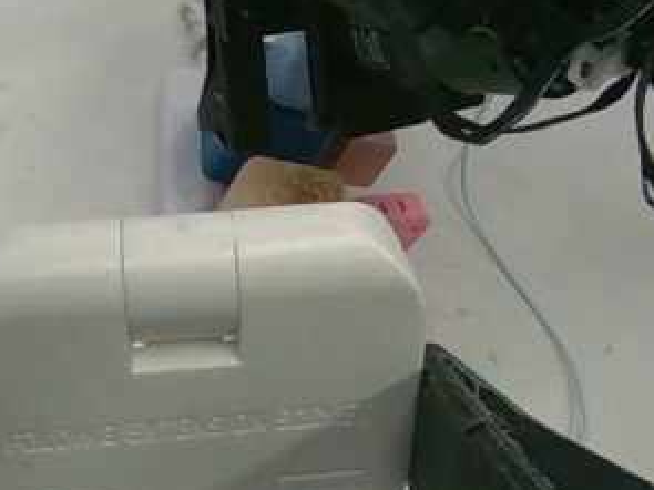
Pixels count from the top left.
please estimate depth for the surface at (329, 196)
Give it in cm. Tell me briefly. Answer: Looks like 50.0cm.
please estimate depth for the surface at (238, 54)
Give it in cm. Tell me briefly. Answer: Looks like 42.7cm.
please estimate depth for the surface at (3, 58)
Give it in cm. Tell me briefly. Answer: Looks like 58.4cm.
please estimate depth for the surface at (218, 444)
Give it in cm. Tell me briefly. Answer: Looks like 13.1cm.
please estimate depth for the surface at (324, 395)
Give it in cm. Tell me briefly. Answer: Looks like 12.9cm.
